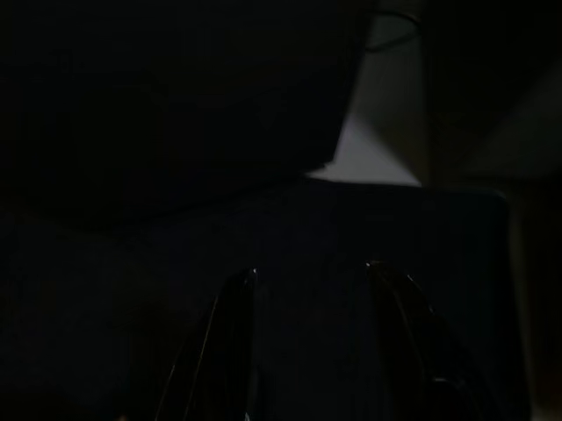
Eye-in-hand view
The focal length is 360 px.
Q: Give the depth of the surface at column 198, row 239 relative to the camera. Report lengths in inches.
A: 19.0 inches
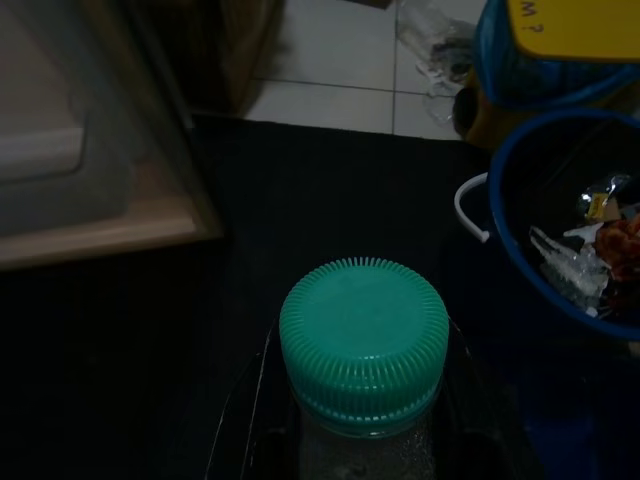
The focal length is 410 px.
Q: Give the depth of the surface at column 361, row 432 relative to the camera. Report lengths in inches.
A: 2.6 inches
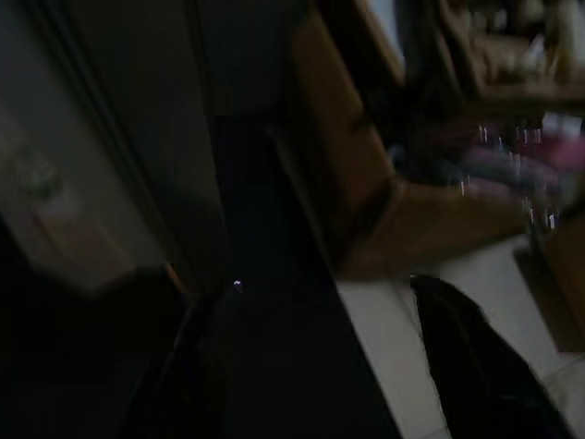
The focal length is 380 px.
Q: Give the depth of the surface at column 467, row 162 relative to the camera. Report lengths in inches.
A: 13.7 inches
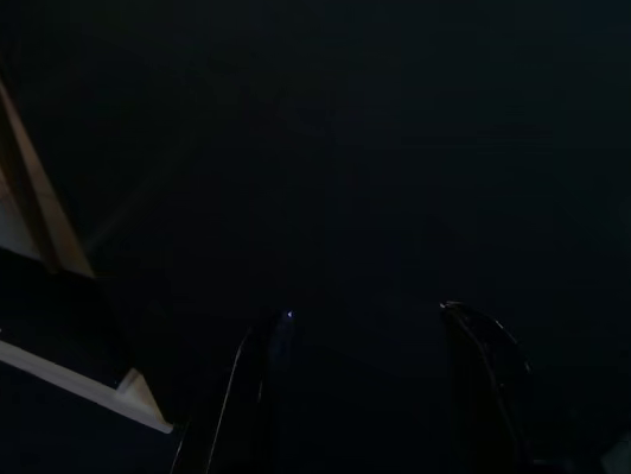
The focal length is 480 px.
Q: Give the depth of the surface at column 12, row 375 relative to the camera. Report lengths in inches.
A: 34.4 inches
